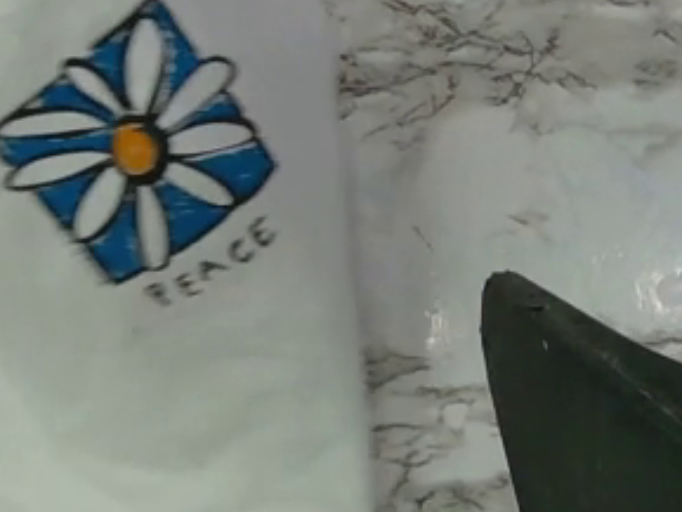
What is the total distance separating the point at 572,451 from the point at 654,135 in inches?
10.25

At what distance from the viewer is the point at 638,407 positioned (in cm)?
9.4

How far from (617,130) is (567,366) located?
0.259 meters

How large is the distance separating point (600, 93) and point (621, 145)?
0.85 inches

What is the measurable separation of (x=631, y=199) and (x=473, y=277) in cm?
6.4

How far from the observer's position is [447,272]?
366 millimetres

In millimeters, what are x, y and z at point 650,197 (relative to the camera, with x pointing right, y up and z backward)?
(111, 22, -346)

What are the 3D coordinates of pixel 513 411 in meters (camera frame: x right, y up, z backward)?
(0.024, -0.022, -0.137)

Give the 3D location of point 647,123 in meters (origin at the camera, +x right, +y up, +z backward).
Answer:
(0.112, 0.049, -0.349)

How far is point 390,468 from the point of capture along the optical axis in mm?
363

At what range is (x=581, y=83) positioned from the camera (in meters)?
0.359

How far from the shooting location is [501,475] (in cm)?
35.0

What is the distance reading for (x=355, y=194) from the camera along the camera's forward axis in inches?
15.01

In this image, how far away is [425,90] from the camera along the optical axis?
37.8 cm

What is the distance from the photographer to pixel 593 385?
0.104 metres

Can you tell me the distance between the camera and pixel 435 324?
364 mm

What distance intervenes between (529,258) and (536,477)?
235mm
